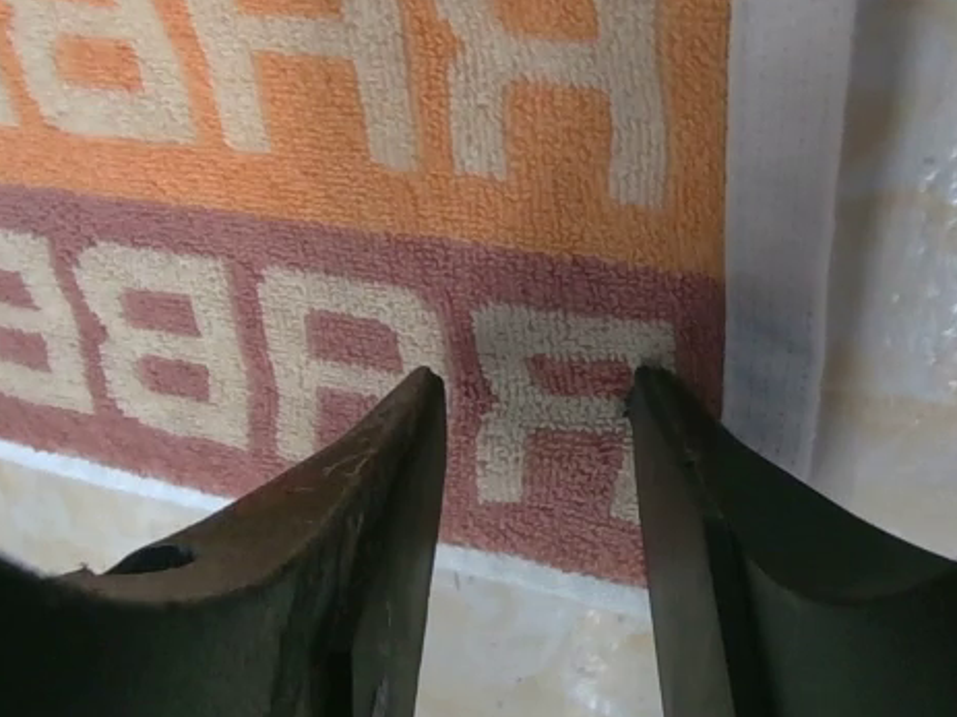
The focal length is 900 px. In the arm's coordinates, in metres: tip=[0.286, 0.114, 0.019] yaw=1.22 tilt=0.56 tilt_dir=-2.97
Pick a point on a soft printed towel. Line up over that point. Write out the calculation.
Soft printed towel: at (218, 118)
Going straight down, the gripper lands at: (549, 377)
Gap right in the picture ≈ -0.057 m
Gap up in the picture ≈ 0.041 m
Picture right, in the arm's axes = (cos(yaw), sin(yaw)) = (cos(1.22), sin(1.22)) = (0.344, 0.939)
Picture up, in the arm's axes = (-sin(yaw), cos(yaw)) = (-0.939, 0.344)
Move = gap right × picture right + gap up × picture up = -0.057 × (0.344, 0.939) + 0.041 × (-0.939, 0.344) = (-0.058, -0.039) m
New position = tip + move = (0.286, 0.114) + (-0.058, -0.039) = (0.228, 0.075) m
Distance to move = √((-0.058)² + (-0.039)²) = 0.070 m
Lined up already (within 0.02 m)? 0.070 ≥ 0.02, so no
